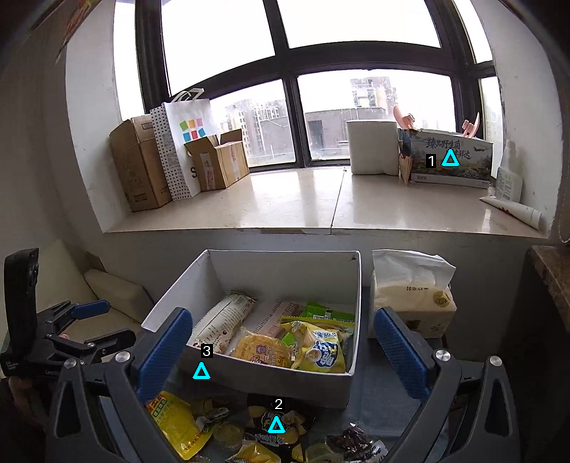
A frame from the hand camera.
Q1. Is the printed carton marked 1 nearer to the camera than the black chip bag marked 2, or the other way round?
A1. black chip bag

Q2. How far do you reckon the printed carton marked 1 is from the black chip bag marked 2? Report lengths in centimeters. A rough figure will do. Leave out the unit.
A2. 74

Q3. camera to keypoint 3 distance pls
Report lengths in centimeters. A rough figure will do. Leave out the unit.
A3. 27

